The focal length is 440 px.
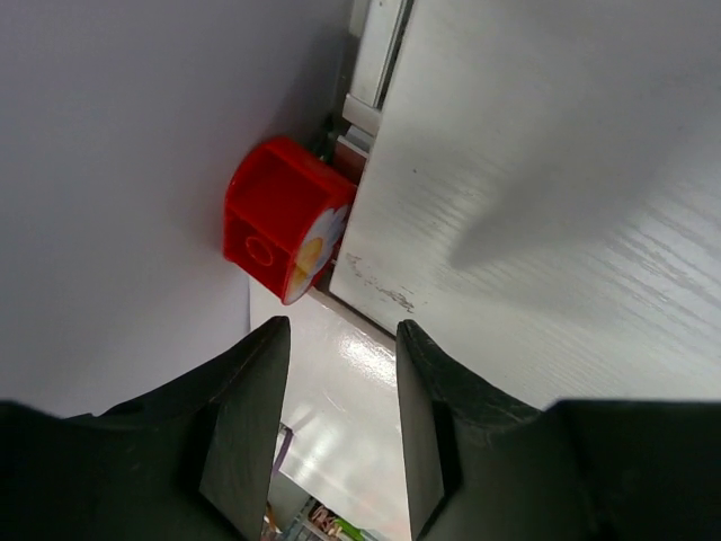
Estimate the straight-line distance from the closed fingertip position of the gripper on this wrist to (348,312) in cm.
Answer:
5.6

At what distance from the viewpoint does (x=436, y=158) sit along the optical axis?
0.388 feet

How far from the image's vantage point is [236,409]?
8.7 centimetres

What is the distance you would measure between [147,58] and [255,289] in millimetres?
151

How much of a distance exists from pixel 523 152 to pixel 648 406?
82 mm

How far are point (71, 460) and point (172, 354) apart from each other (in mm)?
178

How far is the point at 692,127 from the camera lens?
0.082 meters

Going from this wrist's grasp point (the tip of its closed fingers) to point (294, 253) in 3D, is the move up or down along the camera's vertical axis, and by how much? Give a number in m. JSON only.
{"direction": "up", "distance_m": 0.025}

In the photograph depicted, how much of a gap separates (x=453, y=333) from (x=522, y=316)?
0.110 ft

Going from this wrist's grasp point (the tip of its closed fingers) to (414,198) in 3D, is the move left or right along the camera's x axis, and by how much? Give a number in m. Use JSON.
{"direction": "right", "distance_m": 0.023}

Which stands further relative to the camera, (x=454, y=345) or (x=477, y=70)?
(x=454, y=345)

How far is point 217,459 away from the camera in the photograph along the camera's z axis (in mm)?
77

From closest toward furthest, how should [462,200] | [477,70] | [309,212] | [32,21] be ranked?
[32,21] → [477,70] → [462,200] → [309,212]

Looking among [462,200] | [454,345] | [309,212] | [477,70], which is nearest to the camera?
[477,70]

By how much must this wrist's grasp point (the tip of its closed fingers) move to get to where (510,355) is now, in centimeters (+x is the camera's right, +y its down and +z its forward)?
(6.2, 1.1, 1.0)

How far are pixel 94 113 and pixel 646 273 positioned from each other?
0.132m

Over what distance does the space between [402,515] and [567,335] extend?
1.172ft

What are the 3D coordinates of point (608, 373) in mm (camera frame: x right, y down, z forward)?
(80, 30, 137)

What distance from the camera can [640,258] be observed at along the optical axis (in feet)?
0.345

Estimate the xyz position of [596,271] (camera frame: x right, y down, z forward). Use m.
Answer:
(0.063, -0.002, 0.114)

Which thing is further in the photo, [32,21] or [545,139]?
[545,139]

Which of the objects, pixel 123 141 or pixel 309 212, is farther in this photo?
pixel 309 212

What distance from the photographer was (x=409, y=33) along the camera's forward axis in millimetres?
99

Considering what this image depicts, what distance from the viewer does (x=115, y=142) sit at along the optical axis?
101 mm

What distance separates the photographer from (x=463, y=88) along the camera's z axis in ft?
0.331

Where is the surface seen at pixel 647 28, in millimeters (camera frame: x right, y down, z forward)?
(51, -43, 76)

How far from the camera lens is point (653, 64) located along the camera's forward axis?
3.10 inches
